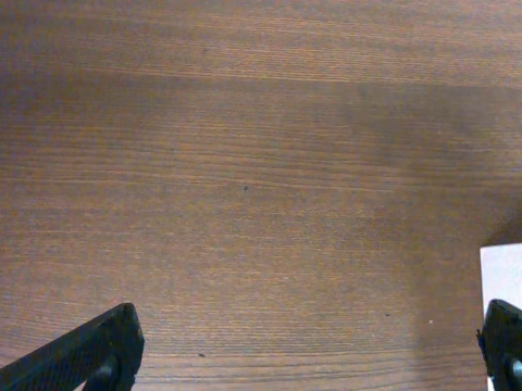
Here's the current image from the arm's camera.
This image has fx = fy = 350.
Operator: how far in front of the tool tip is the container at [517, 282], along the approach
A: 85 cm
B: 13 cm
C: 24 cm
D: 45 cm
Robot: B
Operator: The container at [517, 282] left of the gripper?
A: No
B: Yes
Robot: A
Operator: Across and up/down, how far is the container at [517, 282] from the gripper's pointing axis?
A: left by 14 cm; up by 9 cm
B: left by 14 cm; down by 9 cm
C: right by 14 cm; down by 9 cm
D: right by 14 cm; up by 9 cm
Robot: C
